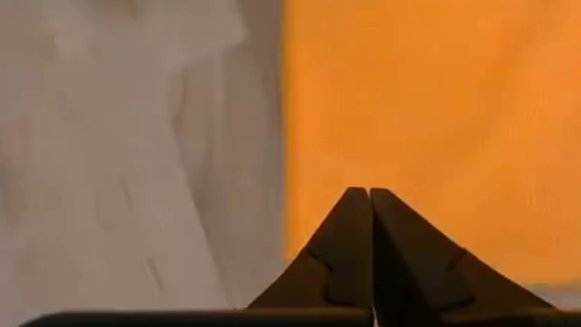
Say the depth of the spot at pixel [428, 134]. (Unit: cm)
18.5
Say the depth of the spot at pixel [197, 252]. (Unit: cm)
21.0
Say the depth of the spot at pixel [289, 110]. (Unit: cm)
20.3
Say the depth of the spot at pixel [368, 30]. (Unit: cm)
19.7
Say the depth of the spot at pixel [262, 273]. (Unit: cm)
20.0
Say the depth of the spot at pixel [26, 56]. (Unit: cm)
25.2
